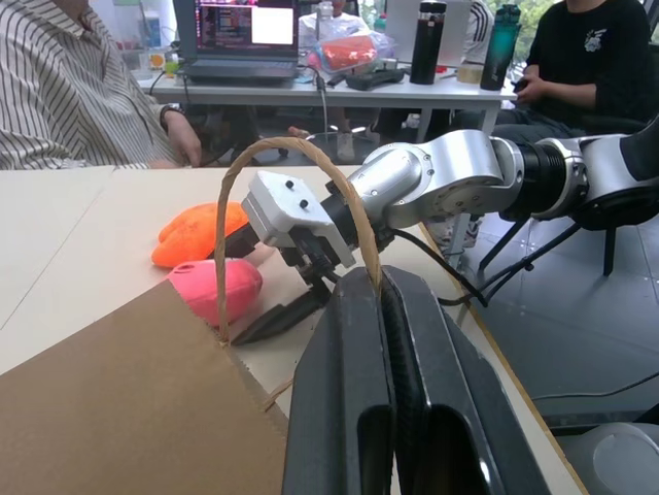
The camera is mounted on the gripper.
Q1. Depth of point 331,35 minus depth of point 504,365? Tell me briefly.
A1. 97.0 centimeters more distance.

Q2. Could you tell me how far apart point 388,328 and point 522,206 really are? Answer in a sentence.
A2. The distance is about 30.6 centimeters.

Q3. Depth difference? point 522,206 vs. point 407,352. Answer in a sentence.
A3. It's 26.9 centimeters farther away.

